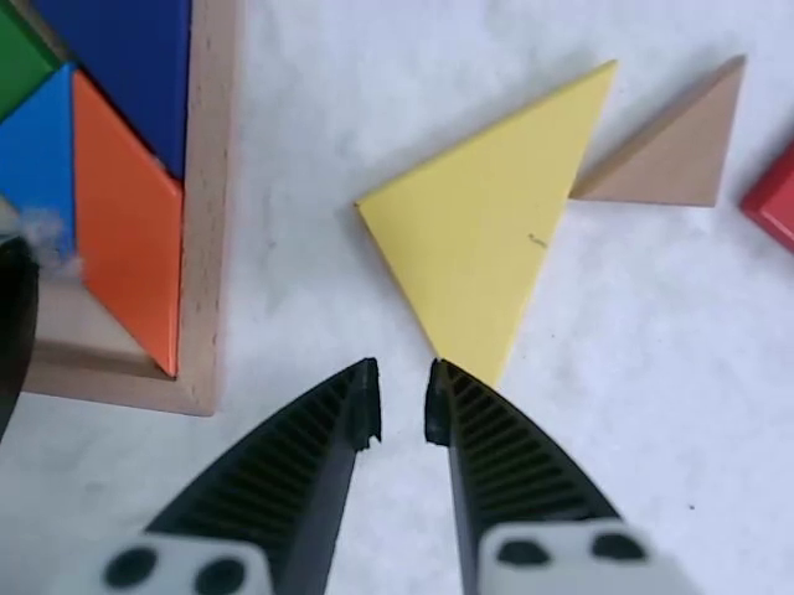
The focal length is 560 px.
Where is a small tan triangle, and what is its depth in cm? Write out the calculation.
Position in the image: (676, 154)
Endpoints: (650, 119), (716, 199)
Size in the image = sqrt((716 - 650)^2 + (199 - 119)^2) = 104 px
Actual size: about 2.4 cm
Depth = focal length * actual size / size in the image = 560 * 2.4 / 104 = 12.9 cm
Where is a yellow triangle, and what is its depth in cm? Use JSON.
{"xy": [496, 237], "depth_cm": 13.5}
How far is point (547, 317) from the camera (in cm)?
14.7
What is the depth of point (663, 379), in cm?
15.0
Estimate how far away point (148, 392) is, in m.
0.153
